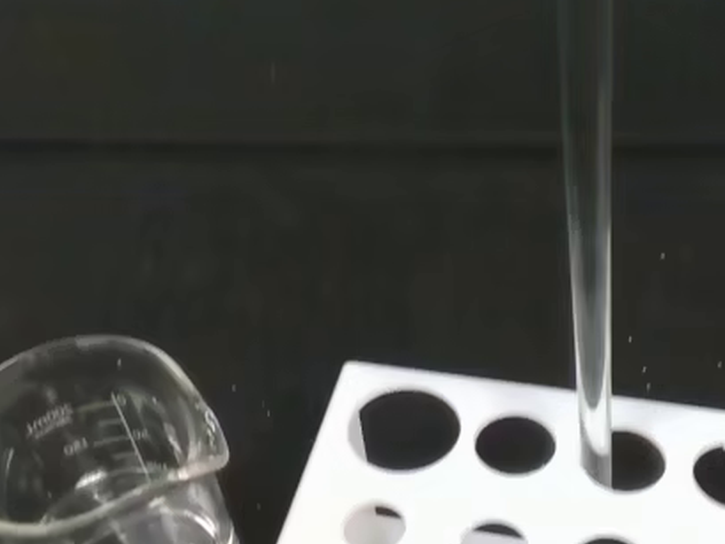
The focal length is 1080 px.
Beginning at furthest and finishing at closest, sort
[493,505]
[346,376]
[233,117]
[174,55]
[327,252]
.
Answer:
[174,55], [233,117], [327,252], [346,376], [493,505]

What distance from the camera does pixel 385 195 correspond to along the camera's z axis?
1.671 ft

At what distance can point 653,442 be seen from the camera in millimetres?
286

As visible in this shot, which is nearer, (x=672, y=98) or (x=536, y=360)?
(x=536, y=360)

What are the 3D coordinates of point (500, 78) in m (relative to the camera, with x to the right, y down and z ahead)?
(0.073, -0.102, 0.570)

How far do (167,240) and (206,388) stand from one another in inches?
3.73

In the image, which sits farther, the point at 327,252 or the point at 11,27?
the point at 11,27

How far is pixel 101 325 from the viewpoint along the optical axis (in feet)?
1.52

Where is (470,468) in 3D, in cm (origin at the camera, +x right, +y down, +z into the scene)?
(2.9, 5.2, 28.4)

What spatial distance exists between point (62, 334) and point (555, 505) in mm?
260

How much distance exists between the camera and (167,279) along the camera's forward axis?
0.48m

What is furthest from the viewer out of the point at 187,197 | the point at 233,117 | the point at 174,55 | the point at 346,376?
the point at 174,55

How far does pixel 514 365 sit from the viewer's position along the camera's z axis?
1.395 feet

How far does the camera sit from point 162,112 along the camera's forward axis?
575mm

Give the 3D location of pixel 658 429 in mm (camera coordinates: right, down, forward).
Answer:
(80, 43, 288)

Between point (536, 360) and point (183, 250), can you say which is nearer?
point (536, 360)

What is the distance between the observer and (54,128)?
573 mm

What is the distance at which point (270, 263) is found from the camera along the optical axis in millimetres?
482

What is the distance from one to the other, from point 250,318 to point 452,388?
170 mm

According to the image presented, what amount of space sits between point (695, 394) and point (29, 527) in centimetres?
24.8

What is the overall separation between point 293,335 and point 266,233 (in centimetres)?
6.7

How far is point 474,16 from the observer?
0.62 m

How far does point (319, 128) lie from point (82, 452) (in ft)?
0.82
